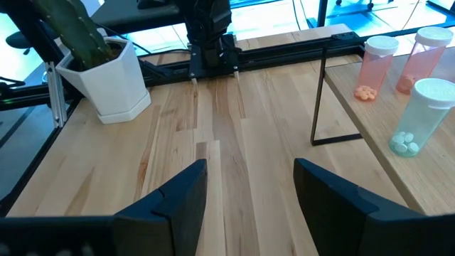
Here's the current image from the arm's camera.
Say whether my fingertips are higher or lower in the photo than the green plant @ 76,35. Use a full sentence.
The fingertips are lower in the photo.
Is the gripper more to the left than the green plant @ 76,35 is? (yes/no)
no
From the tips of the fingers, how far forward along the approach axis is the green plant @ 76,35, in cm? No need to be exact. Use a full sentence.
The fingertips would draw even with the green plant @ 76,35 after a forward move of 32 cm.
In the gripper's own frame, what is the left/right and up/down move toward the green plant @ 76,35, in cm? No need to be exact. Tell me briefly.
Go 28 cm to the left and 7 cm up.
